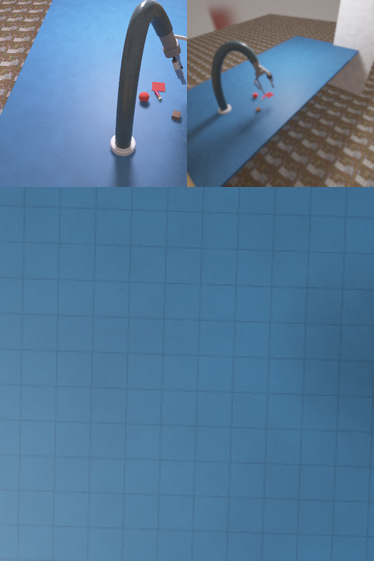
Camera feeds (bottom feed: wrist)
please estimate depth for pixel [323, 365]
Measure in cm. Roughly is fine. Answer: around 24 cm
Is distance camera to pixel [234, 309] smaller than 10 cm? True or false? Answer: false
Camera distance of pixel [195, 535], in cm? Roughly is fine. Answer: around 24 cm
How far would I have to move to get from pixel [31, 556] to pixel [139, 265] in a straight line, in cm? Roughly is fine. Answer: around 11 cm
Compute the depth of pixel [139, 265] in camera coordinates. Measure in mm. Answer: around 239 mm
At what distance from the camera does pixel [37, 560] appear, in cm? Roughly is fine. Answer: around 24 cm
